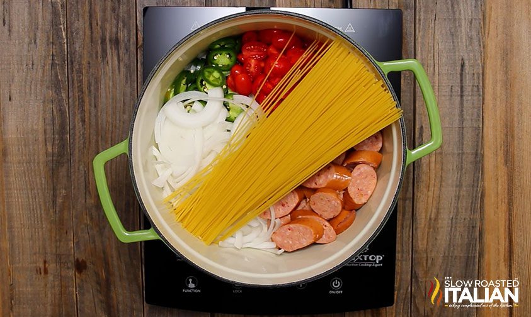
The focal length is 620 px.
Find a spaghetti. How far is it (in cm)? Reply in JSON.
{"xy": [288, 140], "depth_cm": 63.4}
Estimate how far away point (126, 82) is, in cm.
71.2
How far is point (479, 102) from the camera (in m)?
0.722
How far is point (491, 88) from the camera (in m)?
0.723
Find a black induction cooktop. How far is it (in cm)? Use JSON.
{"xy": [306, 296], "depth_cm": 70.1}
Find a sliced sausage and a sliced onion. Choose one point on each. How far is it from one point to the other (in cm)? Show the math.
Sliced sausage: pixel (298, 234), depth ≈ 64.8 cm
Sliced onion: pixel (194, 118), depth ≈ 66.8 cm
Gap across the image ≈ 16.6 cm
Depth gap = 66.8 − 64.8 = 2.0 cm
Distance = √(gap across the image² + depth gap²) = √(16.6² + 2.0²) = 16.7 cm
